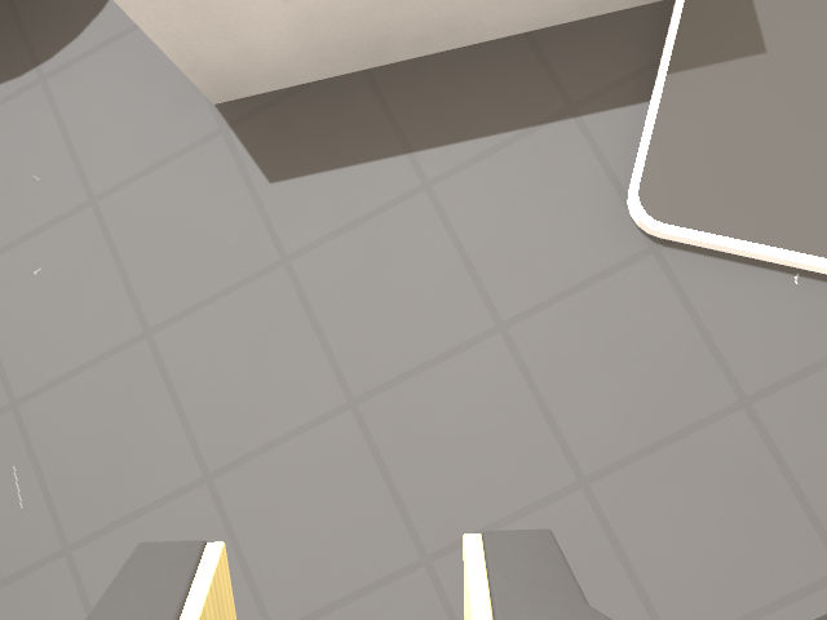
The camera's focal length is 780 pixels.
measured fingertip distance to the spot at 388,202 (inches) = 5.4
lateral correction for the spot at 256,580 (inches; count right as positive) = -1.3
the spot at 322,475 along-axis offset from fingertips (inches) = 3.8
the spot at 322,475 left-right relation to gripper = left
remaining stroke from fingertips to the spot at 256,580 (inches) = 3.4
